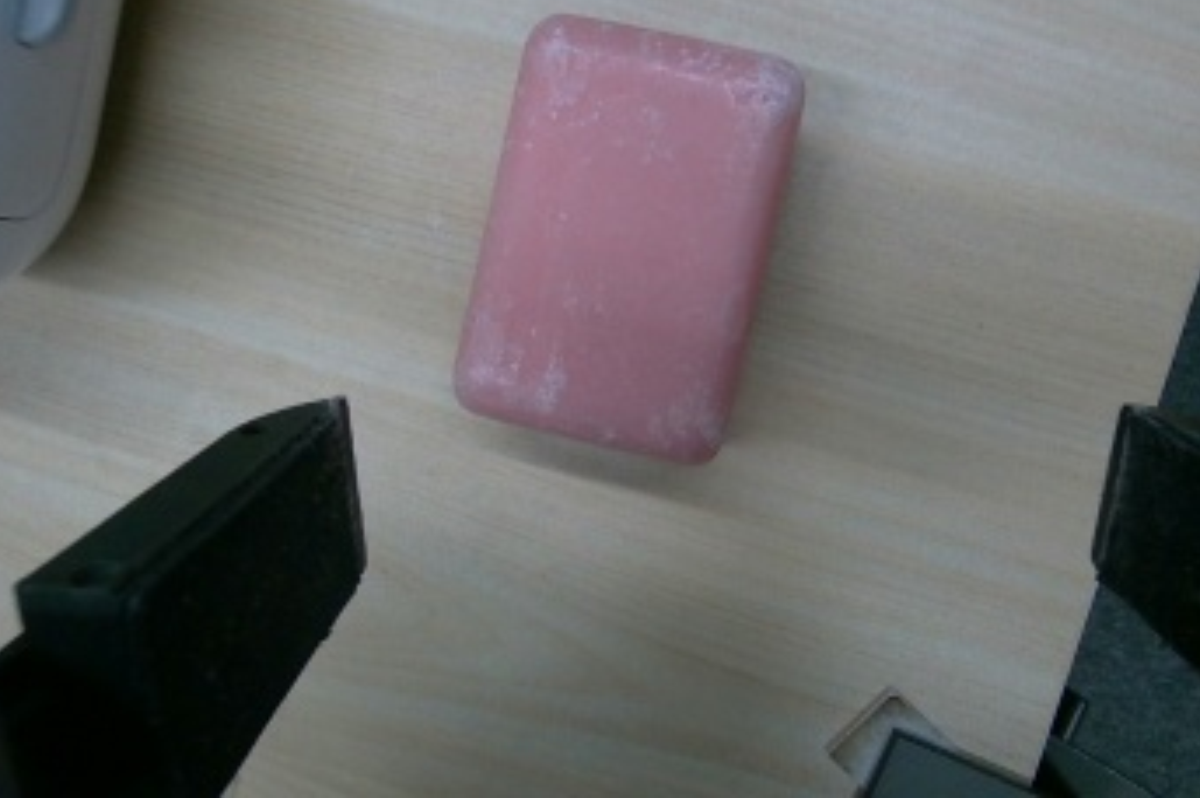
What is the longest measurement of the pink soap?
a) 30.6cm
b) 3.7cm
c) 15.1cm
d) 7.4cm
d
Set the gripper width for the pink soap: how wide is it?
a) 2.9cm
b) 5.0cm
b
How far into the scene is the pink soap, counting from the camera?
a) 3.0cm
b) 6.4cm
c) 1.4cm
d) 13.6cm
d
